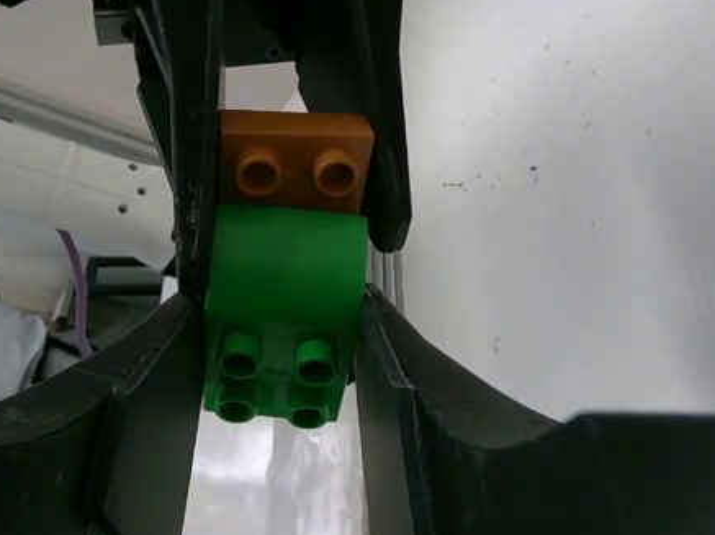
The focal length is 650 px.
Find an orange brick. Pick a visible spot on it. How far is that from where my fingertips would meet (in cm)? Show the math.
Where the fingertips would meet: at (280, 295), depth ≈ 14.9 cm
Orange brick: at (285, 159), depth ≈ 13.0 cm
Ahead = object depth - fingertip depth = 13.0 - 14.9 = -1.9 cm
Right of the fingertips ≈ 0.2 cm
Down from the fingertips ≈ -3.0 cm
Total distance = √(ahead² + right² + down²) = √((-1.9)² + 0.2² + (-3.0)²) = 3.6 cm
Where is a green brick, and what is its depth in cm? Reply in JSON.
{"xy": [288, 267], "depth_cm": 12.8}
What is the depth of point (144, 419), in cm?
8.7
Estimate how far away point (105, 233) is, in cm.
45.0
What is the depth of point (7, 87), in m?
0.717
